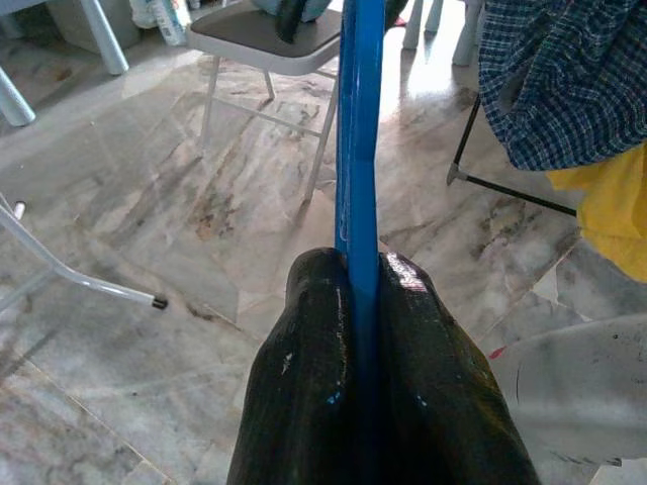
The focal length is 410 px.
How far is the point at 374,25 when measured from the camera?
3.21 inches

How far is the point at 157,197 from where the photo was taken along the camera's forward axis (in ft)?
3.747

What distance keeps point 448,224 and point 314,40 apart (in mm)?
577

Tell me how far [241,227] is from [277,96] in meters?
0.630

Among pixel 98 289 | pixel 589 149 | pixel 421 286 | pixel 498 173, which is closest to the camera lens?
pixel 421 286

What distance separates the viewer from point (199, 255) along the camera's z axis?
1.025 m

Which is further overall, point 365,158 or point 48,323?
point 48,323

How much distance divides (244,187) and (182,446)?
2.238 ft

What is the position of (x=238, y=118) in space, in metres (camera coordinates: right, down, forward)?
(-0.302, -0.417, 1.384)

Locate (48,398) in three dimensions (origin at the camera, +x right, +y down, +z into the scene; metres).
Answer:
(-0.549, 0.307, 0.804)

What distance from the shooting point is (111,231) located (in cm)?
106.1

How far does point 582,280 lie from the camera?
3.276 feet

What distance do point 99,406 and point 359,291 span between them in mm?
906

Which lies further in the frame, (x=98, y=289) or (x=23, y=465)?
(x=98, y=289)

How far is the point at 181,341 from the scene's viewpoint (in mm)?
885

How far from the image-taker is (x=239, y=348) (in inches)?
34.70

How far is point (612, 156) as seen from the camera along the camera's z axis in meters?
0.658

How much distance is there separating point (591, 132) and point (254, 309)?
73.5 cm

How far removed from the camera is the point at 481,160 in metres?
1.273

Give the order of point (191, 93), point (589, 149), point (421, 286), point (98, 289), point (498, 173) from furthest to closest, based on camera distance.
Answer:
point (191, 93)
point (498, 173)
point (98, 289)
point (589, 149)
point (421, 286)

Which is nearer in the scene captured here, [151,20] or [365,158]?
[365,158]

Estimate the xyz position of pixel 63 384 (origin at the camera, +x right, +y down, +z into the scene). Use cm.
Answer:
(-53.1, 28.5, 82.1)

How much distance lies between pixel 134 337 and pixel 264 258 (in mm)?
339
